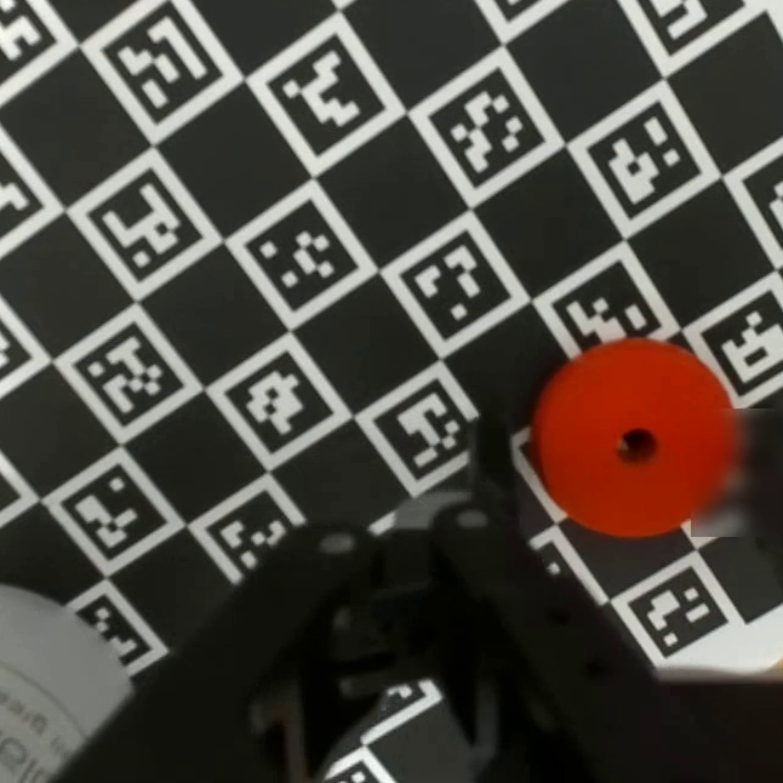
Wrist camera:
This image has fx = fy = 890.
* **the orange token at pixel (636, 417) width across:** 3.6 centimeters
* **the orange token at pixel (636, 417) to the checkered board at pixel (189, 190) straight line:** 8.9 centimeters
